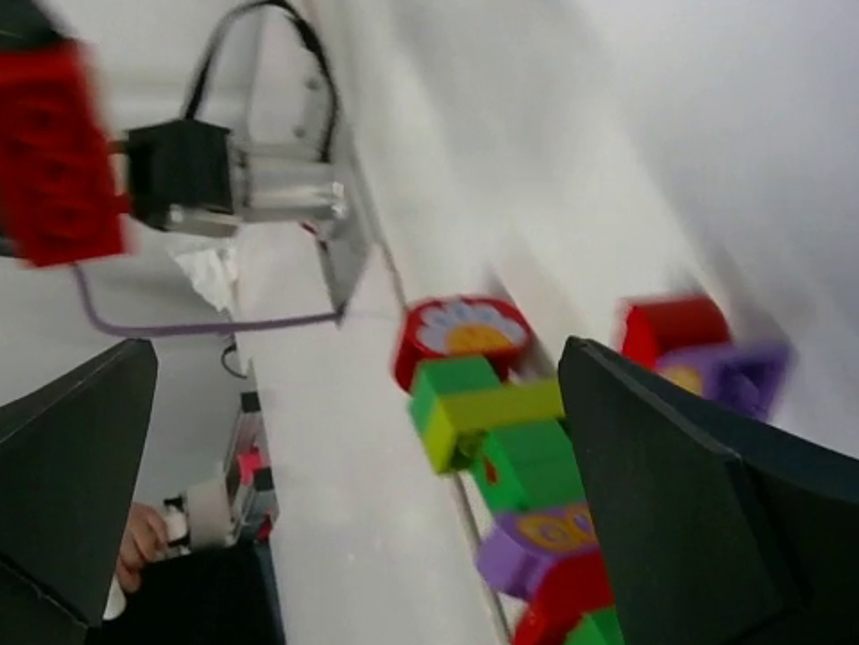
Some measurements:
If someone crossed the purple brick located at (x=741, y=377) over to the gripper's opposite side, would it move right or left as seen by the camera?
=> Left.
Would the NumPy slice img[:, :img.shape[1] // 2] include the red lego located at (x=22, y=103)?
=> Yes.
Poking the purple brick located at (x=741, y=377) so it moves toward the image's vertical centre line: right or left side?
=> Right.
